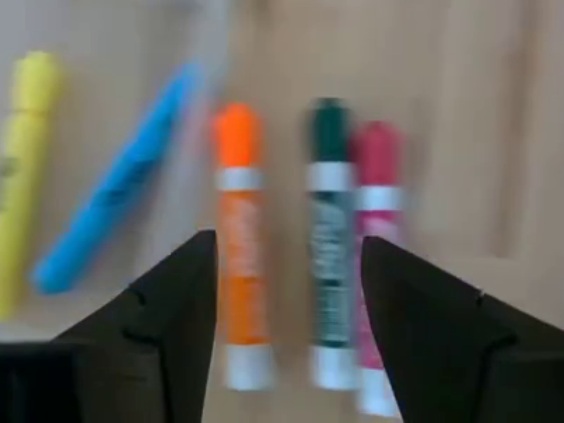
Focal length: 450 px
Q1. In the camera image, is it false that the orange marker near <251, 360> isn't on the red cap near <378, 142>'s right?
A1. No

Q2. When the gripper slides sideways to push the red cap near <378, 142>, which side of the gripper leads, left or right, from the camera's view?
A2. Right

Q3. If you're looking at the orange marker near <251, 360> in the image and want to look at the pink marker near <378, 205> next, which way do you shift your gaze, left or right?
A3. Right

Q4. Pulling the pink marker near <378, 205> toward the side edge of the photo it's farthest from: right or left?
A4. Left

Q5. After applying np.flipud to the image, which would appear lower, the orange marker near <251, 360> or the pink marker near <378, 205>?
A5. The pink marker

Q6. If the photo is trimmed a little at a time from the top, which of the orange marker near <251, 360> or the red cap near <378, 142> gets cut off first?
A6. The red cap

